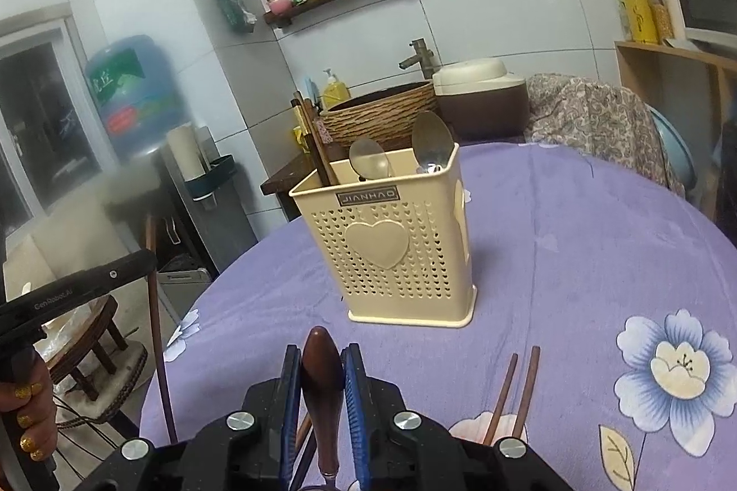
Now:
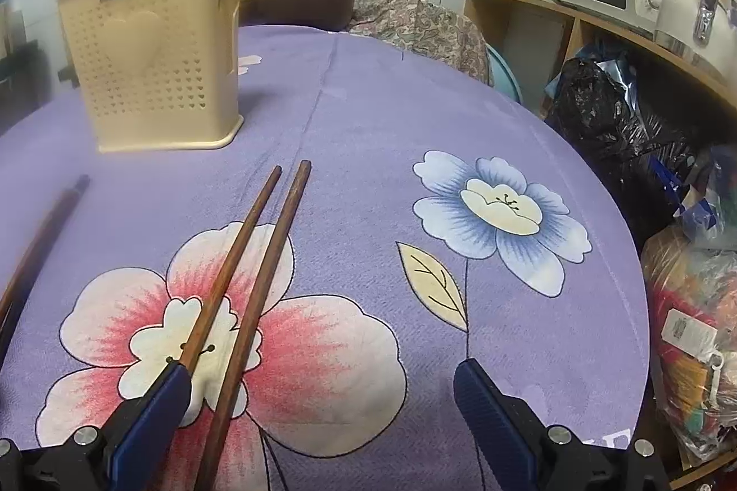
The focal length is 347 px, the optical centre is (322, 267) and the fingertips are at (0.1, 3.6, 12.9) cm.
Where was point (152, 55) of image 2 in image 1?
[400, 256]
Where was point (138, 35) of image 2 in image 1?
[385, 239]
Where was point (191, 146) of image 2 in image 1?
[439, 325]
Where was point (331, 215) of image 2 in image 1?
[556, 401]
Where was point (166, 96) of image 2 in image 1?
[415, 287]
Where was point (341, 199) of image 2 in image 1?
[563, 383]
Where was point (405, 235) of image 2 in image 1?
[606, 417]
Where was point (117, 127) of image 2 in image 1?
[368, 303]
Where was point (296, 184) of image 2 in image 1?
[530, 373]
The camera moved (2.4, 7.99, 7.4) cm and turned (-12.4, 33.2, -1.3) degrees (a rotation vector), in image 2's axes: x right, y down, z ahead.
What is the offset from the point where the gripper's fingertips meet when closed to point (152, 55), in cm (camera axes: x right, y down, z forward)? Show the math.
Match in image 1: (400, 256)
Lens distortion: too large to triangulate
Estimated depth ~ 19.2 cm
Right of the camera ~ -12.2 cm
Down from the camera ~ -15.2 cm
Offset = (right, down, depth) - fingertips = (-12.2, -15.2, 19.2) - (0.1, 3.6, 12.9) = (-12.3, -18.8, 6.3) cm
Would the fingertips close on that exact spot? no
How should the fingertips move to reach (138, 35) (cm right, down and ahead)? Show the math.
Match in image 1: (385, 239)
Lens distortion: too large to triangulate
Estimated depth ~ 17.8 cm
Right of the camera ~ -13.0 cm
Down from the camera ~ -16.4 cm
Offset = (right, down, depth) - fingertips = (-13.0, -16.4, 17.8) - (0.1, 3.6, 12.9) = (-13.1, -20.0, 4.9) cm
Would the fingertips close on that exact spot? no
